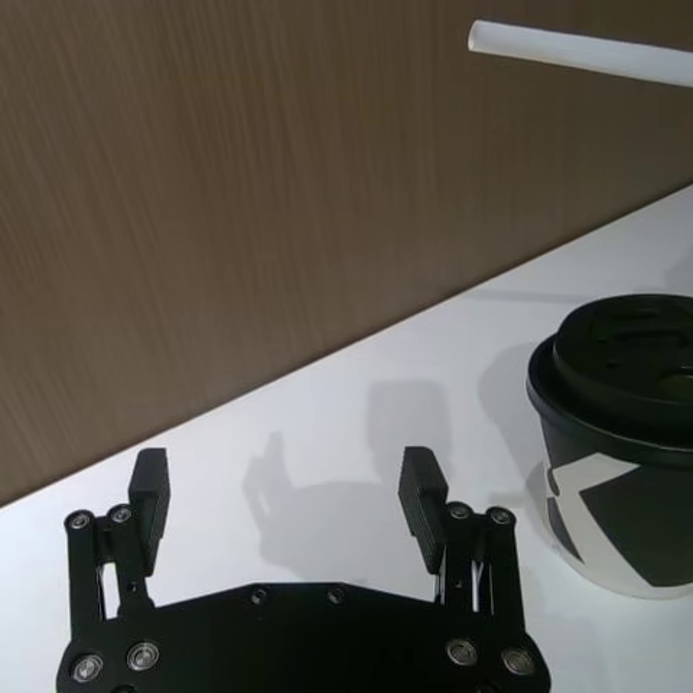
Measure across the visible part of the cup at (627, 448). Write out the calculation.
Real size ≈ 12.4 cm
Edge pixels: (627, 296), (627, 594)
Size in the image = 594 − 296 = 298 px
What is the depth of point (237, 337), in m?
0.414
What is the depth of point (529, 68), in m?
0.446
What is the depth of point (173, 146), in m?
0.343
